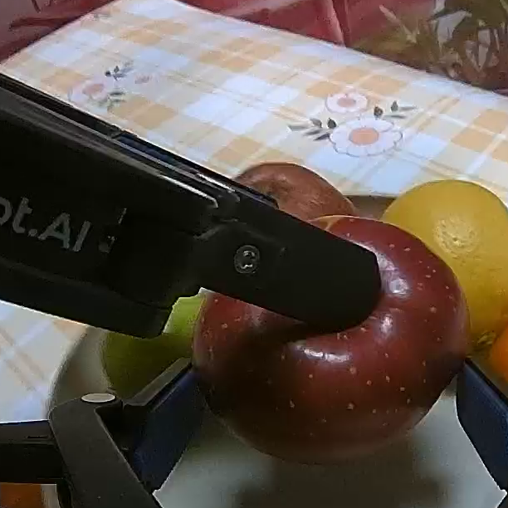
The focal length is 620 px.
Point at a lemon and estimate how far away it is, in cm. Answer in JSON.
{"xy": [463, 221], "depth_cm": 20.4}
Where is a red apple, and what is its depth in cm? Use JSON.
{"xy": [306, 397], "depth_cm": 11.3}
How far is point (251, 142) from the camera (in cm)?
34.9
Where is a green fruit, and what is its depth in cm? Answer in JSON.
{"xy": [131, 363], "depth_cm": 19.3}
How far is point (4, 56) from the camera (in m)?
0.606
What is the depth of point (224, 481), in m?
0.194
